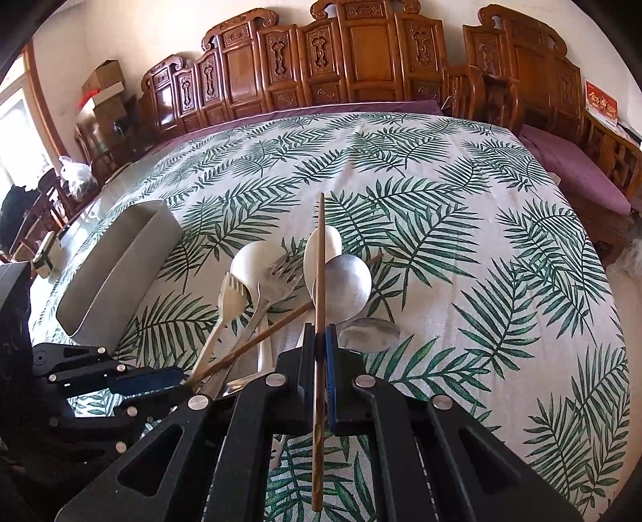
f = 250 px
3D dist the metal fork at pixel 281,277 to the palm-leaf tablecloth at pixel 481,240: 7.5 inches
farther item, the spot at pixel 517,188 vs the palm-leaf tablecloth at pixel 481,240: the spot at pixel 517,188
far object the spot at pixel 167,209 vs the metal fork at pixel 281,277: the spot at pixel 167,209
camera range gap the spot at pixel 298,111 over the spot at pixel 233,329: 30.4 inches
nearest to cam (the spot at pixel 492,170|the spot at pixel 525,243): the spot at pixel 525,243
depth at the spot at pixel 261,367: 6.5 inches
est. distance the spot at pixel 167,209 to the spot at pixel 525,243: 16.0 inches
